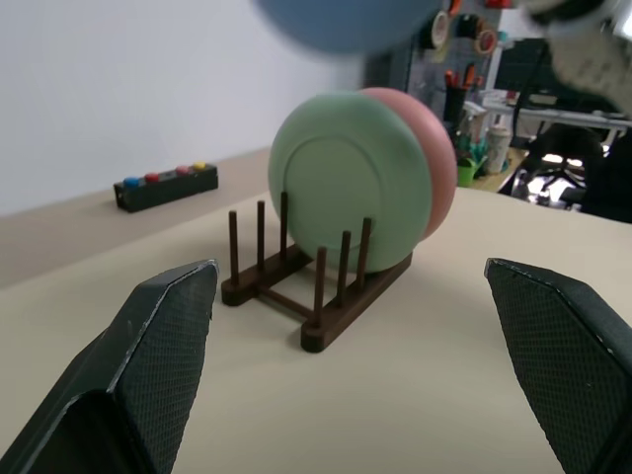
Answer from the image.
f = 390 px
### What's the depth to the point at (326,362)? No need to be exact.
From the lens, the point at (326,362) is about 0.33 m away.

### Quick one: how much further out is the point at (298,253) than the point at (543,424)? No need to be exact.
Behind the point at (543,424), at a greater camera distance, sits the point at (298,253), by 0.39 m.

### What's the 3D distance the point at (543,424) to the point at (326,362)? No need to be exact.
Between the point at (543,424) and the point at (326,362), the distance is 0.26 m.

